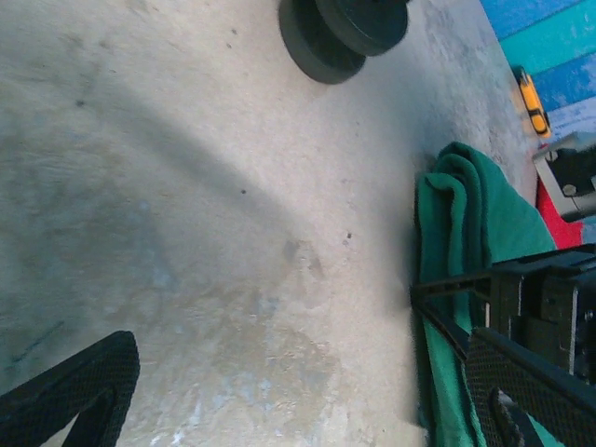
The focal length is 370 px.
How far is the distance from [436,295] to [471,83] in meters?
0.312

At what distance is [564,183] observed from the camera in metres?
0.176

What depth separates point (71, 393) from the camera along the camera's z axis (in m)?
0.070

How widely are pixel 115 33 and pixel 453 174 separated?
23.9 cm

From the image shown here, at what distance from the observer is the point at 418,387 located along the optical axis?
0.770 feet

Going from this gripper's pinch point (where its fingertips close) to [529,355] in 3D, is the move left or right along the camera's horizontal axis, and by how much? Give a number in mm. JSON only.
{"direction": "right", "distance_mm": 47}

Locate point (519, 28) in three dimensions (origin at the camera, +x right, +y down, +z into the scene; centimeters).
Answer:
(33.6, -29.9, 55.0)

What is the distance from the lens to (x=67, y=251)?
106mm

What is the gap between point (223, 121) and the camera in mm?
154

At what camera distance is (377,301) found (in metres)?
0.216

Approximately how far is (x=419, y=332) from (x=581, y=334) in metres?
0.102

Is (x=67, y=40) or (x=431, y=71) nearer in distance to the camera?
(x=67, y=40)

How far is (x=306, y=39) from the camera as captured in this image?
0.598ft

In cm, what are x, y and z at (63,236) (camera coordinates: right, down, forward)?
(-6.9, 0.4, 10.6)

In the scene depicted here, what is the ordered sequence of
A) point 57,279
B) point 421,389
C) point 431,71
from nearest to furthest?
point 57,279
point 421,389
point 431,71

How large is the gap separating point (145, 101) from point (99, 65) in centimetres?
1.8

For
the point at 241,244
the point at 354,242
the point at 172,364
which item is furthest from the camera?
the point at 354,242

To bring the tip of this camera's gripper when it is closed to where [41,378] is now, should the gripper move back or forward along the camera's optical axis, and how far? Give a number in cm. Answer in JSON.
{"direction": "back", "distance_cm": 2.8}

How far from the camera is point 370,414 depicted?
0.639ft

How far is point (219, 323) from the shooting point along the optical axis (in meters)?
0.138

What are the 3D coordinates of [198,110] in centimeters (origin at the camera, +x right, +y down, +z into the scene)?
(-4.1, -4.6, 14.6)

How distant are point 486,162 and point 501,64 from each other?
0.354 m

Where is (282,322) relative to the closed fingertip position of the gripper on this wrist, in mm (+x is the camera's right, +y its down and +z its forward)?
(-8, 11, 66)

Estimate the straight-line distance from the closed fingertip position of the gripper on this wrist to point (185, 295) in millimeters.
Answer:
55

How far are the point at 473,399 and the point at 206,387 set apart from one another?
0.088m

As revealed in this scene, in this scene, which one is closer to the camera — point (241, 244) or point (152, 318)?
point (152, 318)

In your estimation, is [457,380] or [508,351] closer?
[508,351]
